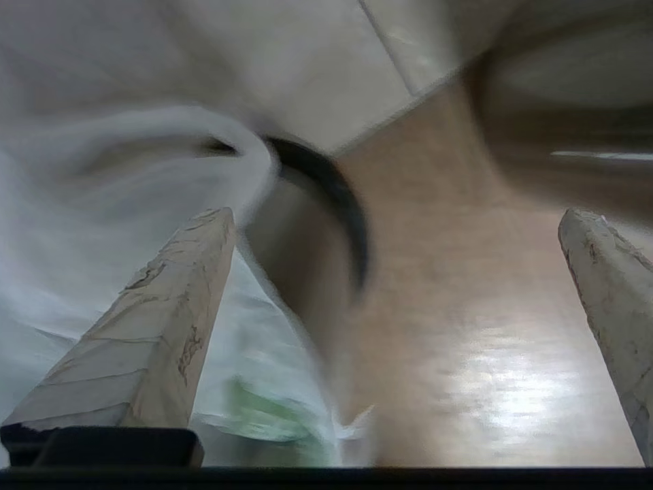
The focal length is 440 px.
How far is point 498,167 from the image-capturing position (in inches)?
16.83

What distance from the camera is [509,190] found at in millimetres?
435

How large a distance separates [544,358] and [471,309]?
10.2 cm

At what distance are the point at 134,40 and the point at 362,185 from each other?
0.254 meters

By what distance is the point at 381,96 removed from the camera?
16.66 inches

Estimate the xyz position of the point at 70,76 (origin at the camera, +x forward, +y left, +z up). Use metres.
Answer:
(0.441, 0.245, 0.162)

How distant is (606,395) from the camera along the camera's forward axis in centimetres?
47.5

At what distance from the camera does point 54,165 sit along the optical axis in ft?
1.523

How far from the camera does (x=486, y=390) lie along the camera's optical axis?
485 mm

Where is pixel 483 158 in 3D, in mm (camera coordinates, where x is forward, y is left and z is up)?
(429, -157, 86)

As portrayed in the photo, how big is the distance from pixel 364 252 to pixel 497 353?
0.187 m

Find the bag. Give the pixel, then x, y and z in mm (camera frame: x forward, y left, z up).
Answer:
(95, 205), at (468, 235, 40)

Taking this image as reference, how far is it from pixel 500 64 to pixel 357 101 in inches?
5.36

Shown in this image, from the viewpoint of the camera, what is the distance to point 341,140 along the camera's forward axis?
1.438 ft

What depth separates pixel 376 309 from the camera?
474 mm
